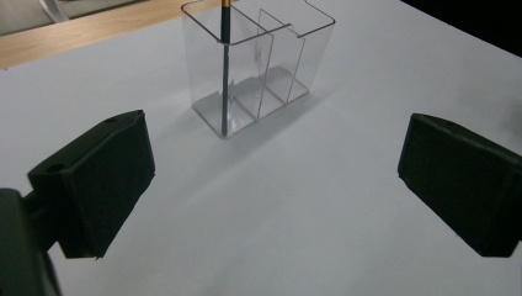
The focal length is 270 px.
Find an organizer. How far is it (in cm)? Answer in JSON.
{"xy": [280, 27], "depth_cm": 19.5}
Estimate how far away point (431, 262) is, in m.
0.208
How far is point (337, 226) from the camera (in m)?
0.217
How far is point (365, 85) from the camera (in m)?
0.335
